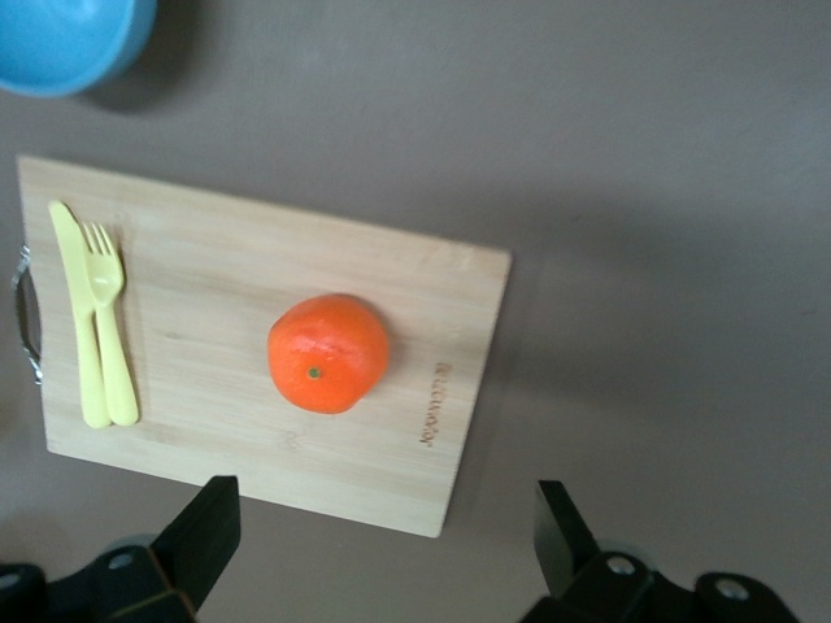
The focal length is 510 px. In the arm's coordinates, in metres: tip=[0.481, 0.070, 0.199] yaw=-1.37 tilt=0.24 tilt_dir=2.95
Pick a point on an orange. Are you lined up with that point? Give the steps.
Orange: at (327, 344)
Spot straight below the gripper: (428, 324)
Gap right in the image ≈ -0.055 m
Gap up in the image ≈ 0.005 m, after correcting for the viewing angle (in raw pixels, the point is below the landing spot)
Image right, in the arm's axes = (cos(yaw), sin(yaw)) = (cos(-1.37), sin(-1.37)) = (0.199, -0.980)
Image up, in the arm's axes = (-sin(yaw), cos(yaw)) = (0.980, 0.199)
Move = gap right × image right + gap up × image up = -0.055 × (0.199, -0.980) + 0.005 × (0.980, 0.199) = (-0.006, 0.055) m
New position = tip + move = (0.481, 0.070) + (-0.006, 0.055) = (0.475, 0.125) m
Distance to move = √((-0.006)² + 0.055²) = 0.055 m
Lined up (within 0.02 m)? 0.055 ≥ 0.02, so no
